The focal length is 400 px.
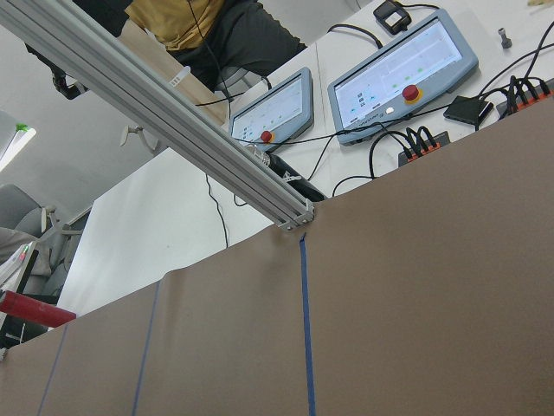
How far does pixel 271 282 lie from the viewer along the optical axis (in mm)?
668

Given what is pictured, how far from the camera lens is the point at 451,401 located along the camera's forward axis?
415 millimetres

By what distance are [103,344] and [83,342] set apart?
0.103 m

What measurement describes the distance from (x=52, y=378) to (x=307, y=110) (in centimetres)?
92.3

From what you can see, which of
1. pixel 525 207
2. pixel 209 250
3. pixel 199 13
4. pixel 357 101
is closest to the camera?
pixel 525 207

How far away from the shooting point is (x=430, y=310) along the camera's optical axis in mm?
475

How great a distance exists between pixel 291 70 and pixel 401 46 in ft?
1.307

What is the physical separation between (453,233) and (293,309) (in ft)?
0.836

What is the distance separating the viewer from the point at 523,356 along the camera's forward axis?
39.4 cm

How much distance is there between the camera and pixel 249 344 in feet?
2.078

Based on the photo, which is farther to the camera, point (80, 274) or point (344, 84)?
point (80, 274)

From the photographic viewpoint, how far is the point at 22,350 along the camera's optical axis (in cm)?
120.2

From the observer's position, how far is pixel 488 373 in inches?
15.97

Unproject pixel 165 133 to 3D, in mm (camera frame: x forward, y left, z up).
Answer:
(517, 145, 95)

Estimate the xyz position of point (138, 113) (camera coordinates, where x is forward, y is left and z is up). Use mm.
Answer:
(492, 172, 115)

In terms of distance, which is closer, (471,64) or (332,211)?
(332,211)

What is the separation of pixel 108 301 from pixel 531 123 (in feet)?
3.860

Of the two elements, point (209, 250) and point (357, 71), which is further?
point (209, 250)

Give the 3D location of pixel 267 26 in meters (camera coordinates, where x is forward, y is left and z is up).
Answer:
(1.393, 0.035, 0.627)

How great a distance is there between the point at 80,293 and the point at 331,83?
1.098 m

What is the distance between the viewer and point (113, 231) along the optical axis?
4.808 ft

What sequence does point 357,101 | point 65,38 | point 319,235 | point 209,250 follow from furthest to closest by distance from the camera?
point 209,250 > point 357,101 > point 319,235 > point 65,38

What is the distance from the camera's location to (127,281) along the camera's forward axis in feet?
3.991
